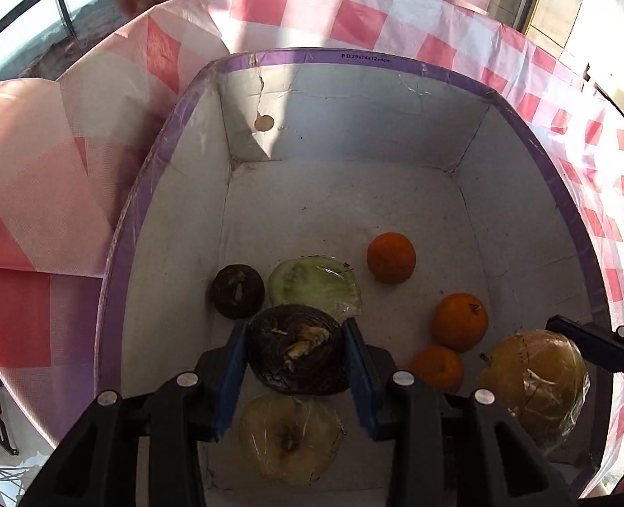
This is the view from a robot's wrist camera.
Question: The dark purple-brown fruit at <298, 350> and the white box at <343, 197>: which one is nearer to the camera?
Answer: The dark purple-brown fruit is closest.

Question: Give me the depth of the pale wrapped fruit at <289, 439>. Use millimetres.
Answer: 140 mm, roughly.

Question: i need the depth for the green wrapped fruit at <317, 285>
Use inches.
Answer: Looks like 7.2 in.

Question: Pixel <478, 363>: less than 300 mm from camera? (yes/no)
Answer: yes

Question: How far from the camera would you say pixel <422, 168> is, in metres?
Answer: It's roughly 0.275 m from the lens.

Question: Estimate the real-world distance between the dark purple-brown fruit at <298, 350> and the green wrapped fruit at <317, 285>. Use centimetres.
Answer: Around 8.5 cm.

